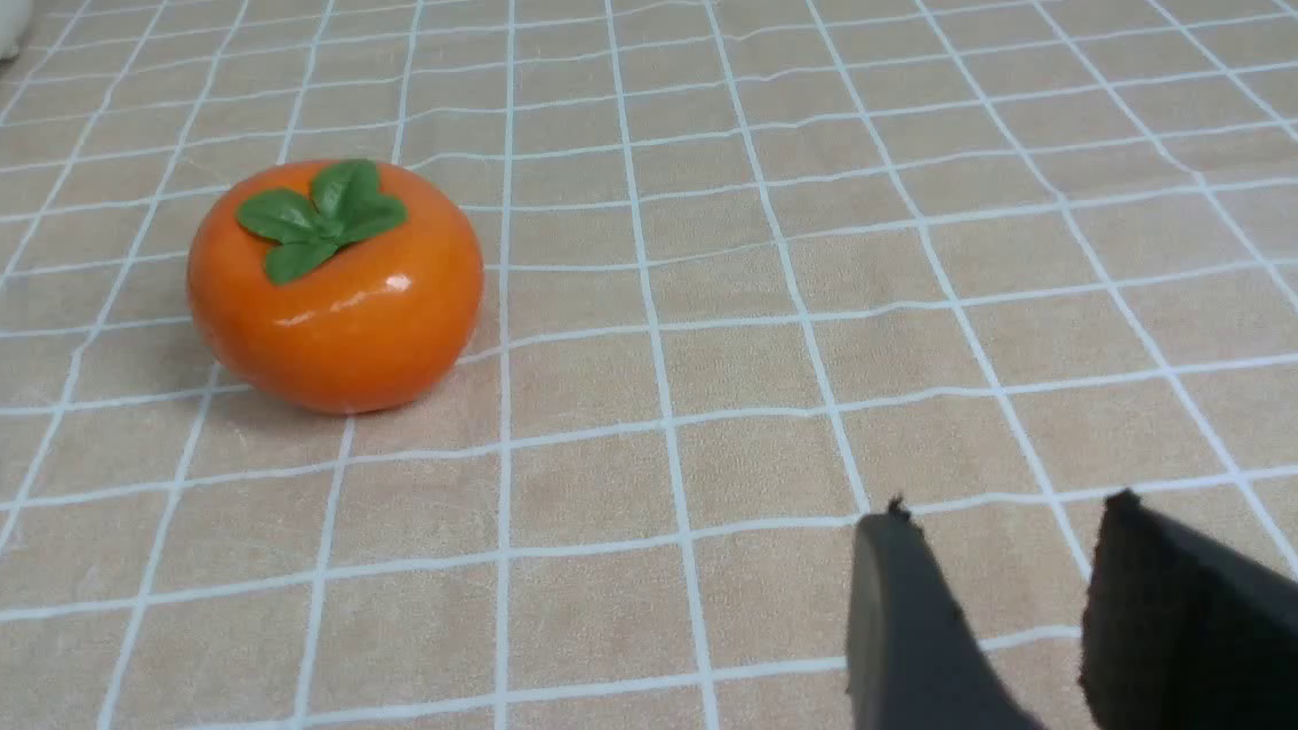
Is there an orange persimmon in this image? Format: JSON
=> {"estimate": true}
